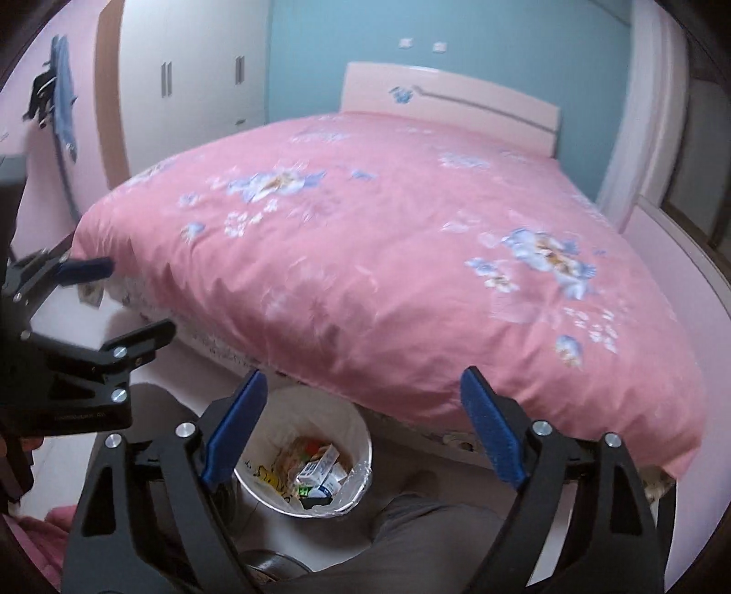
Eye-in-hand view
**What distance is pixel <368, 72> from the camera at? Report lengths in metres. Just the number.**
1.772

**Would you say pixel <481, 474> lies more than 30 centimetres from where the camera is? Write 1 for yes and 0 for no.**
1

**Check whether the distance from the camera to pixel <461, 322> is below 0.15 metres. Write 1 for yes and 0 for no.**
0

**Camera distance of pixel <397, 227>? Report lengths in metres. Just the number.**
0.461

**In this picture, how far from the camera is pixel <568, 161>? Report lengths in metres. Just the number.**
1.611

